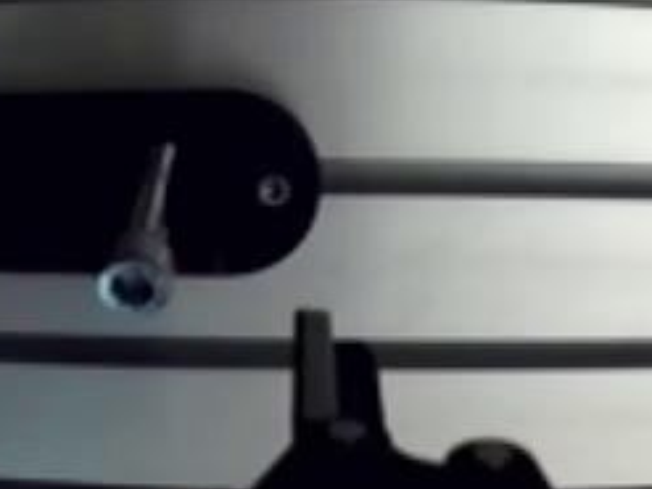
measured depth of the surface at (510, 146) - 9.8 inches
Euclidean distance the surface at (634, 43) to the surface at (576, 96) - 0.8 inches
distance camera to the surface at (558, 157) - 9.8 inches
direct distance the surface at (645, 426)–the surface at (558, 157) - 3.4 inches
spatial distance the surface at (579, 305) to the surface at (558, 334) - 0.4 inches
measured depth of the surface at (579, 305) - 10.4 inches
